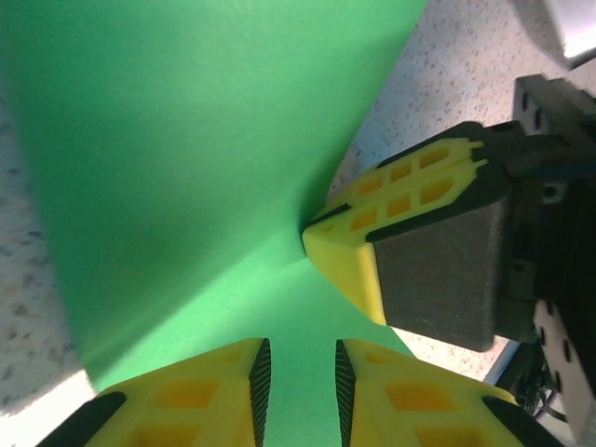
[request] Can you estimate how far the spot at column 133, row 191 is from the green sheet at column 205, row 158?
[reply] about 23 mm
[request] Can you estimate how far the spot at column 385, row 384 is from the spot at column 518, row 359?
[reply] about 338 mm
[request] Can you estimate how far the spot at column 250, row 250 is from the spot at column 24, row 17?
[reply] about 82 mm
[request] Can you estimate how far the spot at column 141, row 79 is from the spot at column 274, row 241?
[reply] about 65 mm
